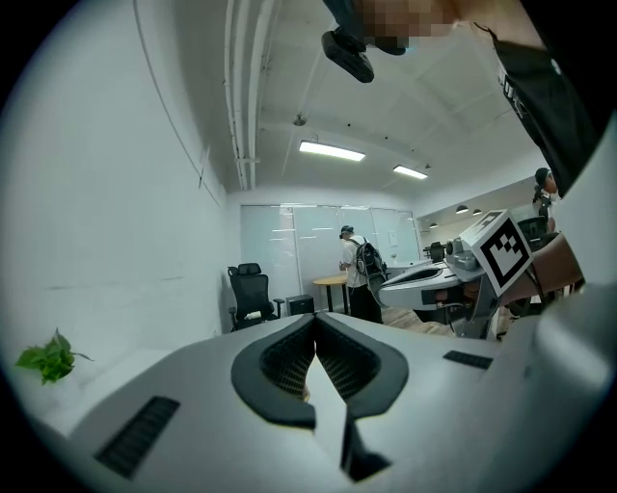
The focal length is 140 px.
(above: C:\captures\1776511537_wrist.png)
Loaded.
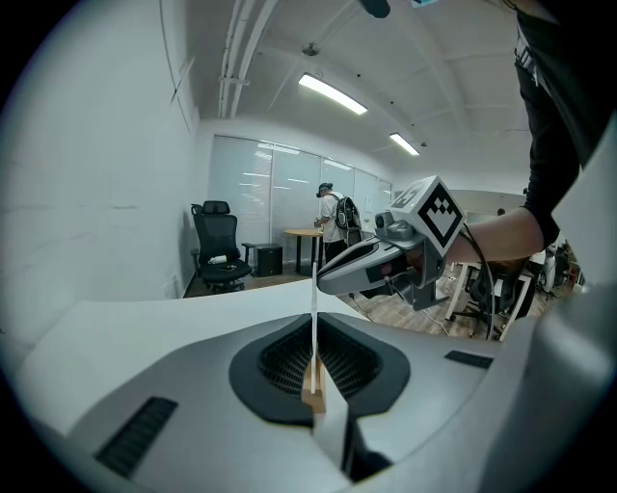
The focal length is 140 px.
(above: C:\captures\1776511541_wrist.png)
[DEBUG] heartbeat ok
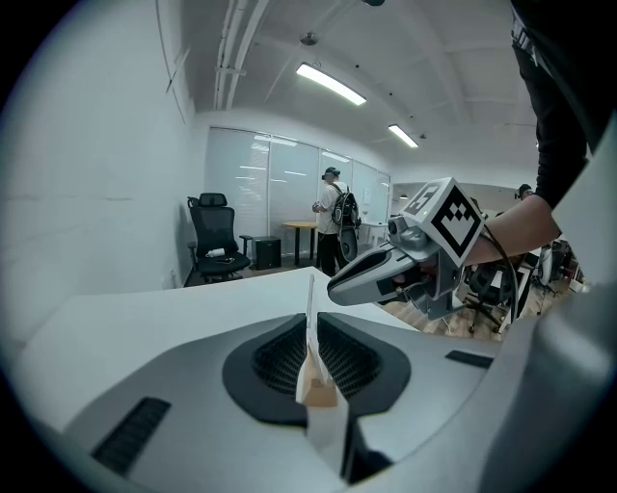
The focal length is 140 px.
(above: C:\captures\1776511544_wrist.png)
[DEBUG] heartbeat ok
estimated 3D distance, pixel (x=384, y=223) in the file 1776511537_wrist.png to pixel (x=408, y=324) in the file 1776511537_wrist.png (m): 2.70
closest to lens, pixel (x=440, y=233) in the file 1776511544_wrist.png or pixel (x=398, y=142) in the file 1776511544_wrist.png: pixel (x=440, y=233) in the file 1776511544_wrist.png
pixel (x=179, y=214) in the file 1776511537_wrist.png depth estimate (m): 0.93
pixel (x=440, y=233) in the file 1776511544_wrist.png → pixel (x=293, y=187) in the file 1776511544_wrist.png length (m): 2.81
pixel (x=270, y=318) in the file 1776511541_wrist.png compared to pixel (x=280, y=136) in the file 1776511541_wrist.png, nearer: pixel (x=270, y=318) in the file 1776511541_wrist.png
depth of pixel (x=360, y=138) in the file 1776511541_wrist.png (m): 3.24
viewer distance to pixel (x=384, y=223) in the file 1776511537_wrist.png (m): 3.74
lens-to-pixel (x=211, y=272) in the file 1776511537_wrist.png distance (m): 1.59
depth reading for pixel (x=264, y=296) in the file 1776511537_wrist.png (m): 1.86
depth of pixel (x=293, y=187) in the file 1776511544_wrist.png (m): 2.65
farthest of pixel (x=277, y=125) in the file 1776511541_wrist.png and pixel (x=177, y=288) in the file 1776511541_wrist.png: pixel (x=277, y=125) in the file 1776511541_wrist.png
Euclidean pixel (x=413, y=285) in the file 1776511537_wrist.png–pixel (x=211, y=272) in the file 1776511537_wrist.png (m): 1.99
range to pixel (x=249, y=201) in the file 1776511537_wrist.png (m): 2.66
